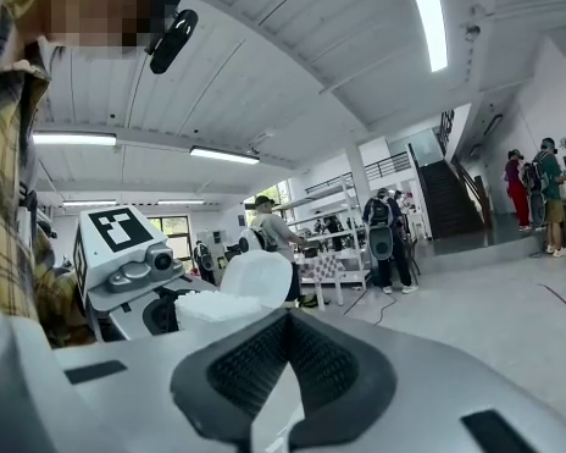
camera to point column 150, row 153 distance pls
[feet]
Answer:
8 feet
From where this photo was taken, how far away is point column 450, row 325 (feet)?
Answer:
4 feet
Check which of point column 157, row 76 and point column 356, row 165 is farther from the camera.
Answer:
point column 356, row 165
